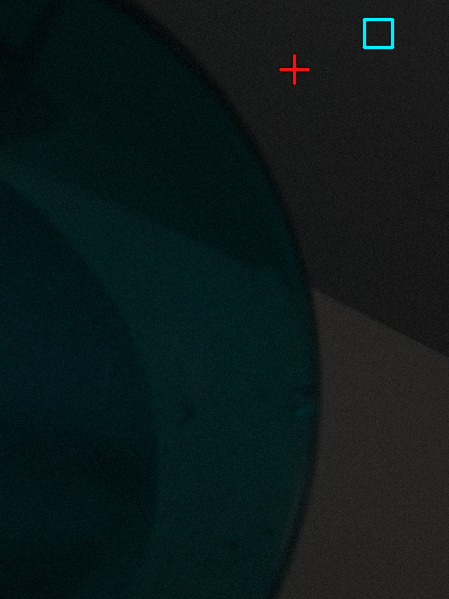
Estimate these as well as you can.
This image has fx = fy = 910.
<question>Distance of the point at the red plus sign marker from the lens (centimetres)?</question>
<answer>approximately 37.1 centimetres</answer>
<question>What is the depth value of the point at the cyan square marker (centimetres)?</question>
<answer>approximately 35.4 centimetres</answer>
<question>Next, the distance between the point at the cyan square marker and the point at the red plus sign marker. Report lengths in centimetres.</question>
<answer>approximately 3.7 centimetres</answer>
